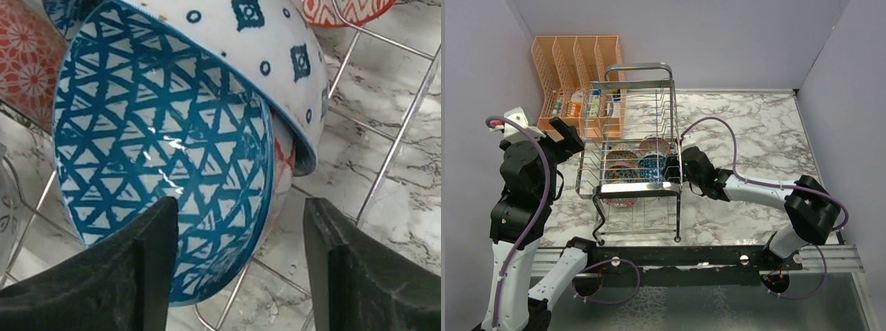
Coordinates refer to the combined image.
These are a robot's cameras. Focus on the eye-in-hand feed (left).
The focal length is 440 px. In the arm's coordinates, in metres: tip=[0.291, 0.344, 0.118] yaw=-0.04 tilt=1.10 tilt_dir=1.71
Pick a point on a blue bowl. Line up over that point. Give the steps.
Blue bowl: at (159, 137)
Spot straight below the gripper: (306, 217)
Gap right in the picture ≈ -0.055 m
Gap up in the picture ≈ 0.035 m
Picture right, in the arm's axes = (cos(yaw), sin(yaw)) = (cos(-0.04), sin(-0.04)) = (0.999, -0.040)
Picture up, in the arm's axes = (-sin(yaw), cos(yaw)) = (0.040, 0.999)
Move = gap right × picture right + gap up × picture up = -0.055 × (0.999, -0.040) + 0.035 × (0.040, 0.999) = (-0.054, 0.037) m
New position = tip + move = (0.291, 0.344) + (-0.054, 0.037) = (0.237, 0.381) m
Length of the move = √((-0.054)² + 0.037²) = 0.065 m
Already lined up (within 0.02 m)? 0.065 ≥ 0.02, so no
